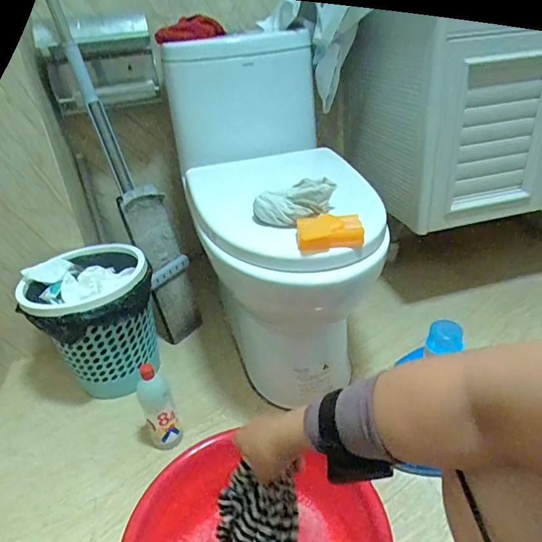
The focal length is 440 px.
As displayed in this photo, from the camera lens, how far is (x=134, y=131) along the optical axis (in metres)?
1.11

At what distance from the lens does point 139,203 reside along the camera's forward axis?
1.01 m

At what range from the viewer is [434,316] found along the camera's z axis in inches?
45.96

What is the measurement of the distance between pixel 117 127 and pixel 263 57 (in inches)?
16.34

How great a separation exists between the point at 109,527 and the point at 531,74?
113.5 centimetres

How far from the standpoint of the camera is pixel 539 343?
309 mm

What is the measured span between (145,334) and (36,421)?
0.30 metres

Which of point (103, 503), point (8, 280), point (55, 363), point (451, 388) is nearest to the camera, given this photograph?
point (451, 388)

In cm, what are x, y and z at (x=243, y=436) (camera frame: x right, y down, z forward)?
(-3.3, 20.0, 52.4)

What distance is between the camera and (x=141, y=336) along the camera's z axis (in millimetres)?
965

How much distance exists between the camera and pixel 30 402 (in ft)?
3.29

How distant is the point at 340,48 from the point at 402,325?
68.8 cm

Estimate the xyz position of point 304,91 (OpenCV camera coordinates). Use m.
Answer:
(0.081, -0.438, 1.064)

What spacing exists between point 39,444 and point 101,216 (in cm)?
59.0

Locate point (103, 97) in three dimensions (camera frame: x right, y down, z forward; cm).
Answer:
(-40.8, -42.0, 105.7)

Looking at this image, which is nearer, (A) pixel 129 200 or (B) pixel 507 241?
(A) pixel 129 200

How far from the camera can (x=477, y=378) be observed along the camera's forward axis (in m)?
0.33

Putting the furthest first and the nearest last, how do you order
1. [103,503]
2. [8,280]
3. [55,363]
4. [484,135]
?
[55,363] → [8,280] → [484,135] → [103,503]

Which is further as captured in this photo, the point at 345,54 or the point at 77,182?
the point at 77,182

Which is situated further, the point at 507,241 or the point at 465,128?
the point at 507,241

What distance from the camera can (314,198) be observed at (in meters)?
0.76

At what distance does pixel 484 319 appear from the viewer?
114.0 cm

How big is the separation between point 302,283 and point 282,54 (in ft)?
1.97
